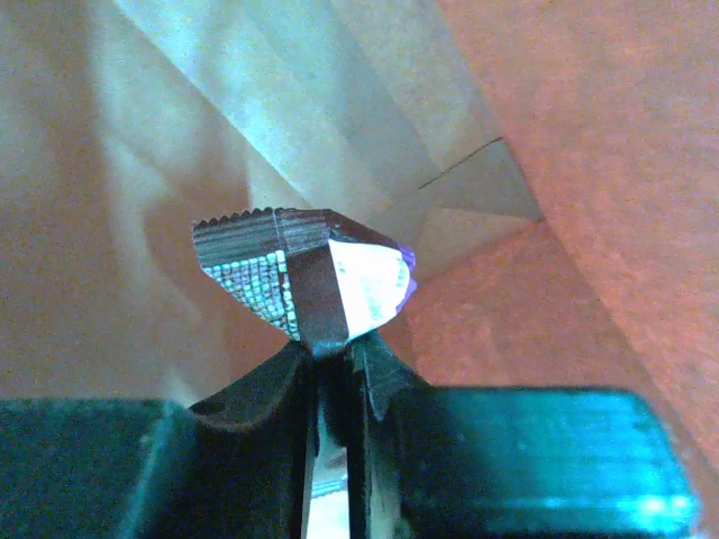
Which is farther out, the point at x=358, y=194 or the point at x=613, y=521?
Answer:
the point at x=358, y=194
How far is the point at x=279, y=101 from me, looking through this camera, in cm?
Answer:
about 25 centimeters
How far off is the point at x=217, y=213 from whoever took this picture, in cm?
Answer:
about 20 centimeters
